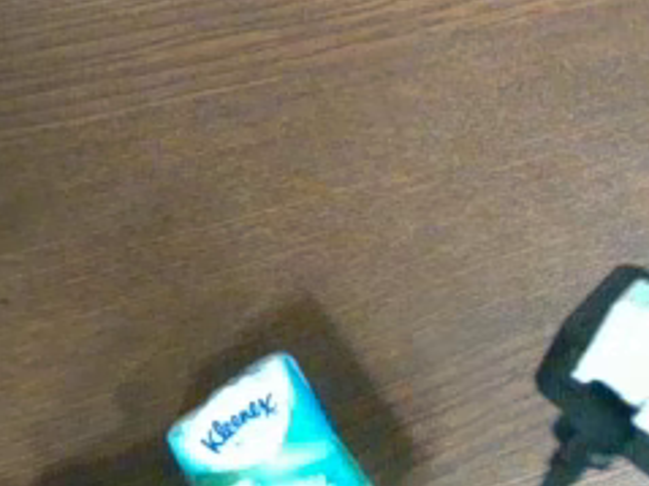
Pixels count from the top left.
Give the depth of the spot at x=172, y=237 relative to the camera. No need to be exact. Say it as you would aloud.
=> Thirty-five centimetres
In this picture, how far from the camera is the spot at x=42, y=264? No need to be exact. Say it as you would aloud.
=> Thirty-four centimetres
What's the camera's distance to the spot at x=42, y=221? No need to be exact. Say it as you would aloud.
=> Thirty-four centimetres
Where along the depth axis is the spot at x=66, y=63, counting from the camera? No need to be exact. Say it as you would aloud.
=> Thirty-five centimetres
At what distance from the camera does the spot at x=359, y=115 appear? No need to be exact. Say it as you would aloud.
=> Thirty-seven centimetres
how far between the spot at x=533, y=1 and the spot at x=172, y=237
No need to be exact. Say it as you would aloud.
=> Nineteen centimetres
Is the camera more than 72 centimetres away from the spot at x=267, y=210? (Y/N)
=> N
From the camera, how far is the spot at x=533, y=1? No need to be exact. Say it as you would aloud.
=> Forty centimetres
